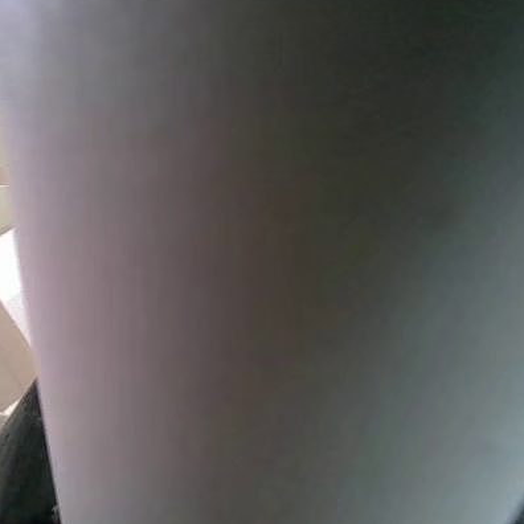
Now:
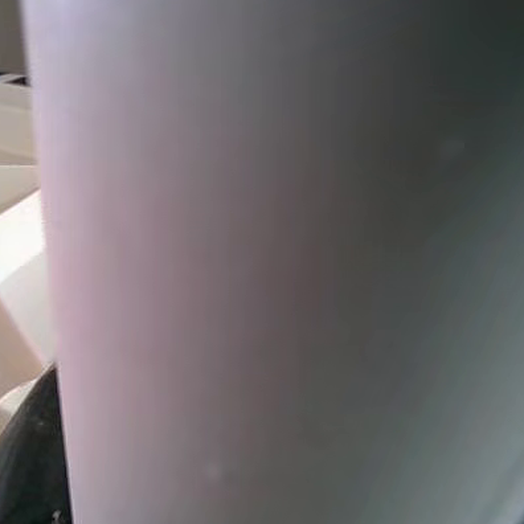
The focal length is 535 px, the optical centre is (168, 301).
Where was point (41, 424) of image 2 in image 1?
on the gripper
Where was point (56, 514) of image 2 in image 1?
on the gripper
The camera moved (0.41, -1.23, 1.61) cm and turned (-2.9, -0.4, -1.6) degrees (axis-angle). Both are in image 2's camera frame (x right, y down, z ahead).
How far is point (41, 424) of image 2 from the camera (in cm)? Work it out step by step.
In image 1: it moves with the camera, so can't triangulate
Depth ~ 6.7 cm
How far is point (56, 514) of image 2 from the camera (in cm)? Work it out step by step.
In image 1: it moves with the camera, so can't triangulate
Depth ~ 6.0 cm
